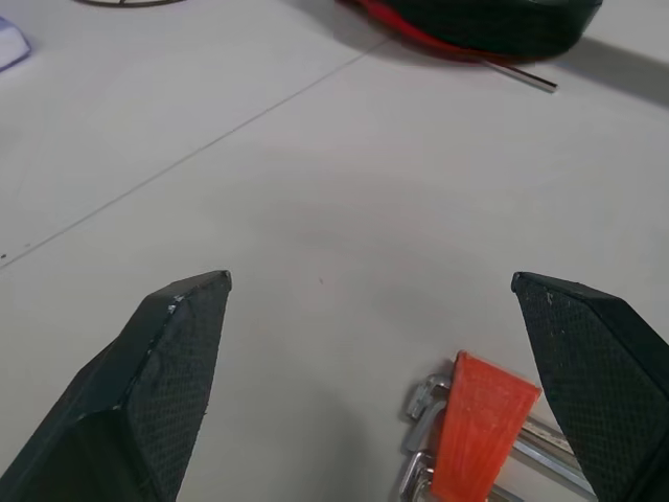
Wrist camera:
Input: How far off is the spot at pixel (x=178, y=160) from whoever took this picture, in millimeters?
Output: It's roughly 223 mm from the lens.
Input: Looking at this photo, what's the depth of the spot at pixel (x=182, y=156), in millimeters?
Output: Looks like 226 mm.
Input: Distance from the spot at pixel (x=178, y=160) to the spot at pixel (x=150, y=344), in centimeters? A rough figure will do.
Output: 18 cm or so.
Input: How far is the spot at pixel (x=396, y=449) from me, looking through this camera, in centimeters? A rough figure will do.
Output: Roughly 13 cm from the viewpoint.
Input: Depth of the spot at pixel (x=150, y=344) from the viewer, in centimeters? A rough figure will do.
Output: Roughly 6 cm.
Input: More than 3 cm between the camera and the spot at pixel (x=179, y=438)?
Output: Yes.
